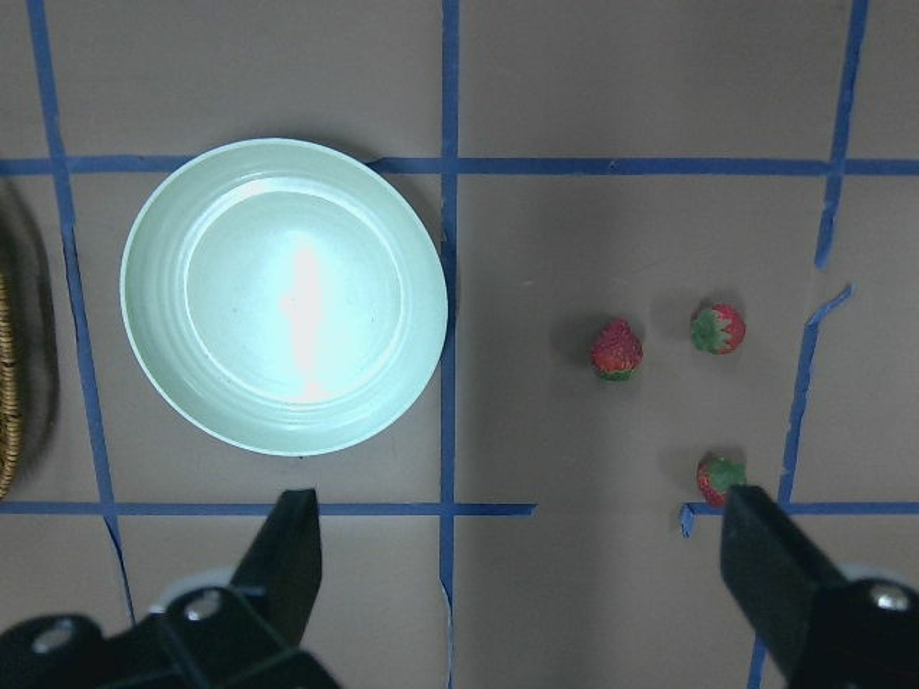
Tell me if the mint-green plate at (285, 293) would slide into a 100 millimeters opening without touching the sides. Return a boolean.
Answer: false
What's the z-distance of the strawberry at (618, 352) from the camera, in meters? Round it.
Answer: 0.42 meters
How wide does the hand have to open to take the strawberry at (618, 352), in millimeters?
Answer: 32 millimeters
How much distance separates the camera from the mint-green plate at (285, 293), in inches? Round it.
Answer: 17 inches
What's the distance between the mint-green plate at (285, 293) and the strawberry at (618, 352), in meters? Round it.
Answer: 0.21 meters
